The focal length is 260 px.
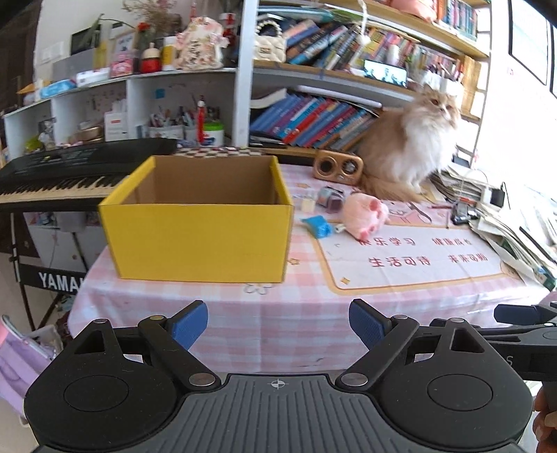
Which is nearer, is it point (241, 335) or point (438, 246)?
point (241, 335)

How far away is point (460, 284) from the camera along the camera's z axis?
0.39 meters

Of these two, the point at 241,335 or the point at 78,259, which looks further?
the point at 78,259

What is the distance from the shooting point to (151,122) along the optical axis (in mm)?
876

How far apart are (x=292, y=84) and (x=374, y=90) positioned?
0.31 m

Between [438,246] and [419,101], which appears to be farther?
[419,101]

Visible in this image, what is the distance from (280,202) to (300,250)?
11.0 cm

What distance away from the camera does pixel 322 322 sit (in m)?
0.36

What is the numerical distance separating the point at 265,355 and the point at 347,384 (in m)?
0.38

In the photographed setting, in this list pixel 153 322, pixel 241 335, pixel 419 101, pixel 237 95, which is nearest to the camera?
pixel 153 322

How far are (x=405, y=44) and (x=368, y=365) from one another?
41.74 inches

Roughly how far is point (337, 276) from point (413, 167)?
1.645 ft

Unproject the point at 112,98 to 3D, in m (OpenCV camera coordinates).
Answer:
(-0.760, -0.648, 0.873)

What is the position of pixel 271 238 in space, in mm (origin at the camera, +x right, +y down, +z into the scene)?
(-10, -3, 316)

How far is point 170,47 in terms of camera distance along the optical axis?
2.008 ft

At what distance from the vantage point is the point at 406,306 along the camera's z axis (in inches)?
14.08

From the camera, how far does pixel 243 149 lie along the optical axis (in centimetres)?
77.0

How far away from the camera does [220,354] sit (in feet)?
1.29

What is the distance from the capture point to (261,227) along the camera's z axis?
30.5 cm

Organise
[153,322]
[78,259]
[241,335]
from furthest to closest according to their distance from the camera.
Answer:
[78,259]
[241,335]
[153,322]

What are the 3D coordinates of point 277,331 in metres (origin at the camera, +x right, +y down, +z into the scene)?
(-0.002, 0.131, 0.362)

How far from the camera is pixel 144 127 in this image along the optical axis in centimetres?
84.1

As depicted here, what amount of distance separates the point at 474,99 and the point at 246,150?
989 millimetres
